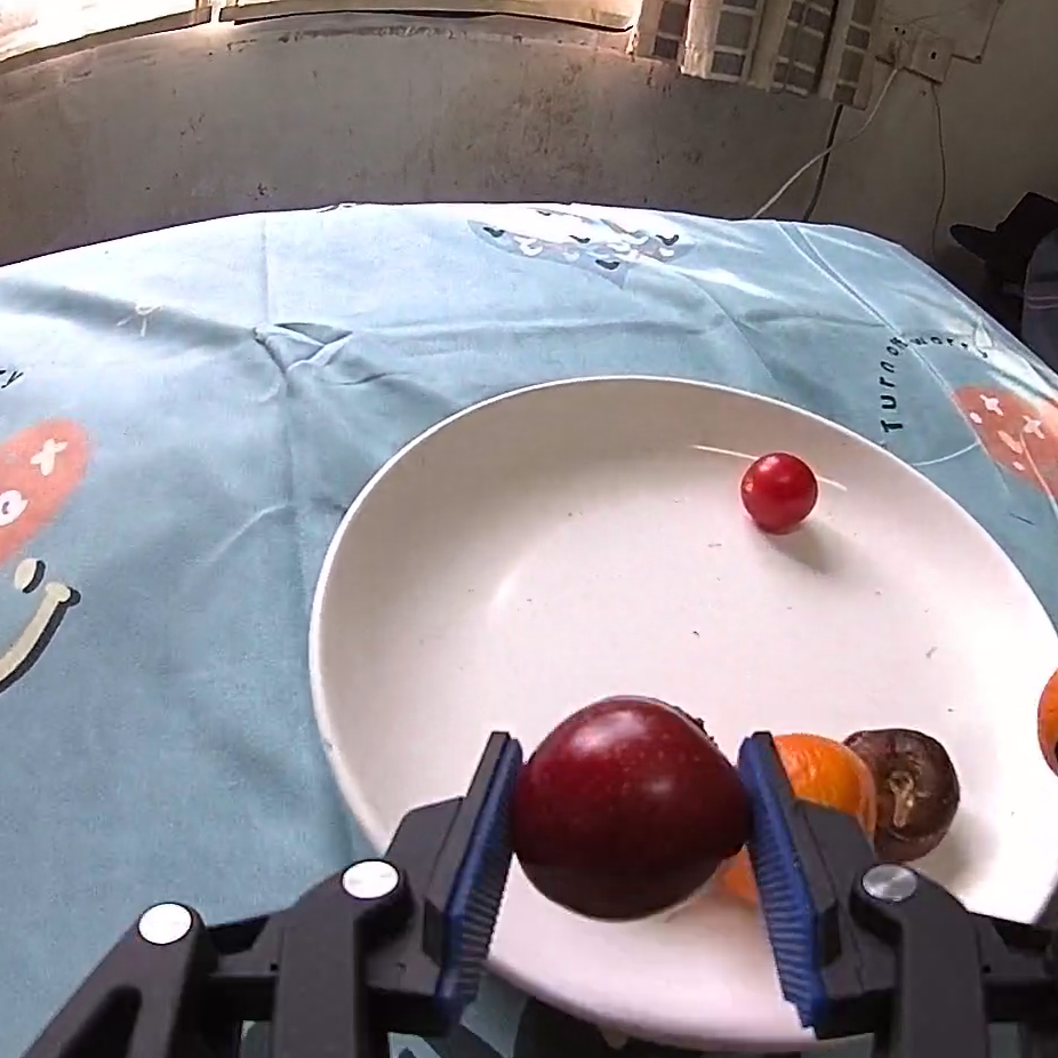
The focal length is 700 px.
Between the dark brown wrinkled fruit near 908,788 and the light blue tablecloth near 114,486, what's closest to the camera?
The dark brown wrinkled fruit is nearer.
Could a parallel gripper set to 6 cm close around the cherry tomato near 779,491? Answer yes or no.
Yes.
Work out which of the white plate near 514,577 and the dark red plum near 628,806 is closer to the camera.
It looks like the dark red plum is nearer.
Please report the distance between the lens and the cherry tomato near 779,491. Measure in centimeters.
Approximately 26.7 cm.
